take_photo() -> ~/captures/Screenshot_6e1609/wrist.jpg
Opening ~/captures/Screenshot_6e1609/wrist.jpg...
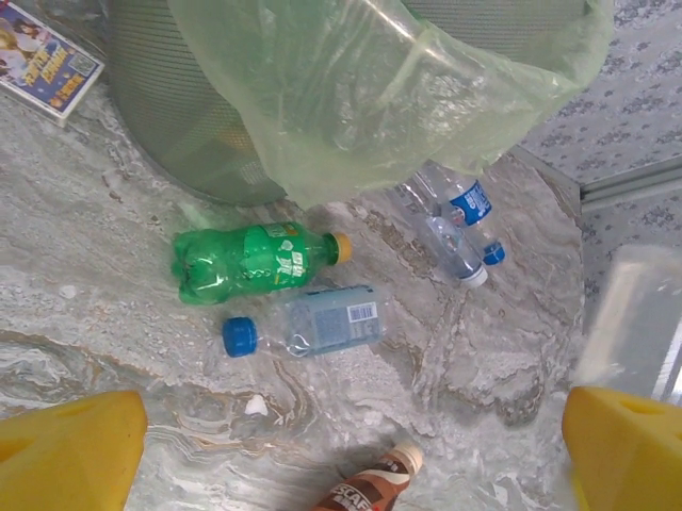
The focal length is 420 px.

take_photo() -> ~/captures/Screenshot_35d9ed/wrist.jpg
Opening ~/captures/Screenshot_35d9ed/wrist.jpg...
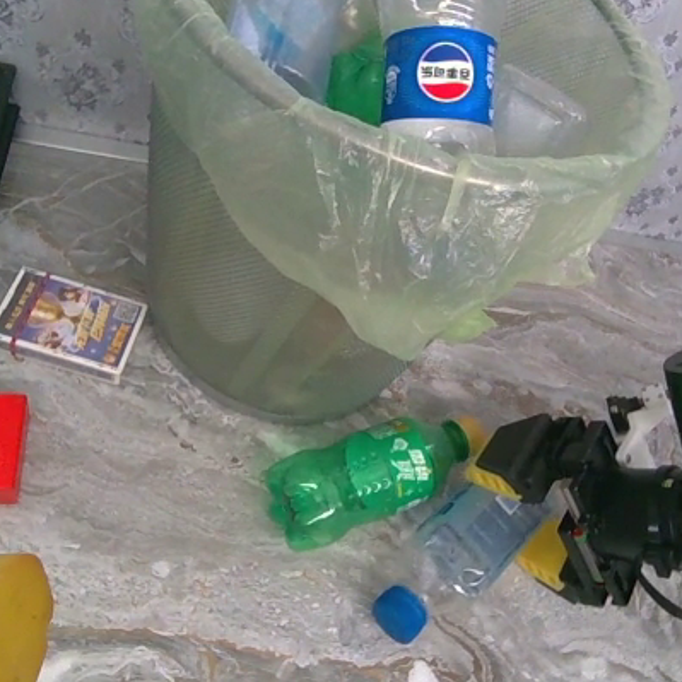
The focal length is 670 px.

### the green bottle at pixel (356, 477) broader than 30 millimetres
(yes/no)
yes

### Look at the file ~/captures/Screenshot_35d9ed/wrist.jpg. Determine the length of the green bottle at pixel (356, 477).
It measures roughly 148 millimetres.

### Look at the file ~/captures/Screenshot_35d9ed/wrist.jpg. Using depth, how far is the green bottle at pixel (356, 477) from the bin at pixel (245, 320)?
That's roughly 123 millimetres.

